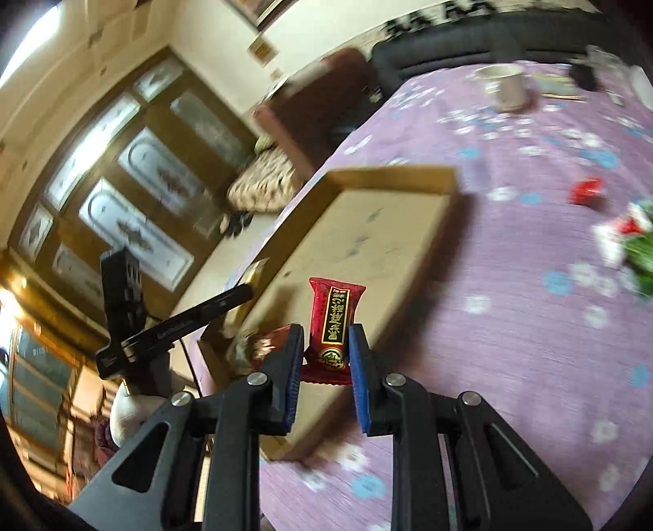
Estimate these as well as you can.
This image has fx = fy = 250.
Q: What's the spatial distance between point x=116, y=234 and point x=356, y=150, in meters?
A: It comes to 2.97 m.
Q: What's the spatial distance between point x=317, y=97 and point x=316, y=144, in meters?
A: It comes to 0.31 m.
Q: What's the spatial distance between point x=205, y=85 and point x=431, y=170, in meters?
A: It comes to 3.52 m.
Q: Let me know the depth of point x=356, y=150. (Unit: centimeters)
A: 42 cm or so.
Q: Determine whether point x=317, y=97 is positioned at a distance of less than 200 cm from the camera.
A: Yes
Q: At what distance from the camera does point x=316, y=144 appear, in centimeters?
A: Point x=316, y=144 sits about 134 cm away.
